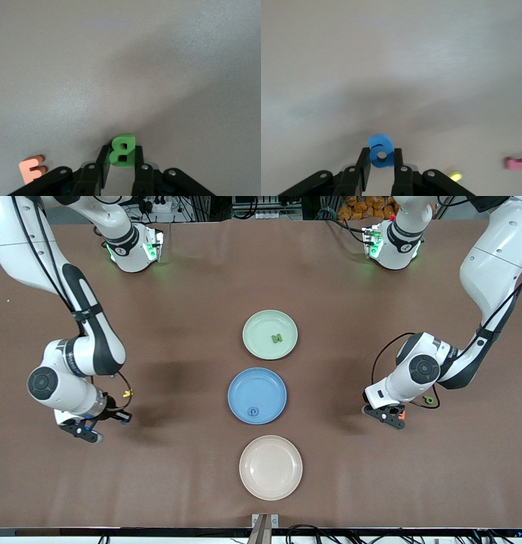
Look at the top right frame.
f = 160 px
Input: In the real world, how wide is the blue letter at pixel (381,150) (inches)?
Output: 0.9
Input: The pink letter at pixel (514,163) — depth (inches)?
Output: 8.2
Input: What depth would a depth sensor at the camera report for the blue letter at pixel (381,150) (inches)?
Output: 5.7
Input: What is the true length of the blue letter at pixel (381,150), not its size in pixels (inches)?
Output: 1.2
